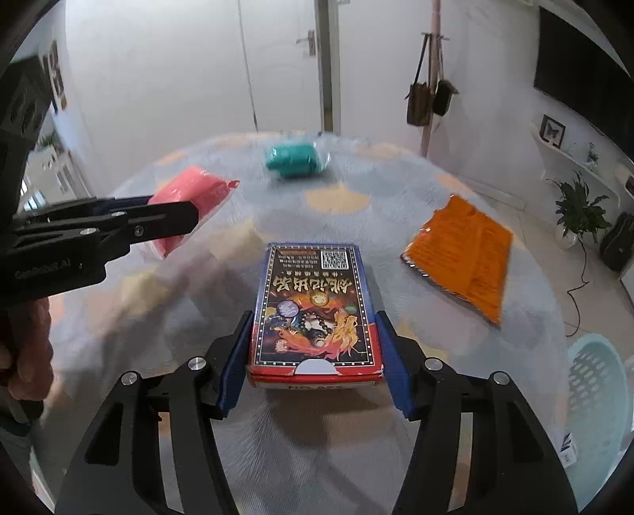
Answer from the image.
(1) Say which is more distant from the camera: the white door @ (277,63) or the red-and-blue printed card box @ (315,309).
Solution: The white door
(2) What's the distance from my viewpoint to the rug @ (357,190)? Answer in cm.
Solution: 21.4 centimeters
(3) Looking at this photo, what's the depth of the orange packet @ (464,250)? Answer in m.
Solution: 0.155 meters
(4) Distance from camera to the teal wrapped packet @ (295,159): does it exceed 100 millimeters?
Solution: Yes
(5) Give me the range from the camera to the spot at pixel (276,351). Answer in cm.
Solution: 8.8 centimeters
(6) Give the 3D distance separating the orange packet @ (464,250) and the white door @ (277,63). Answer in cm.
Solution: 185.6 centimeters
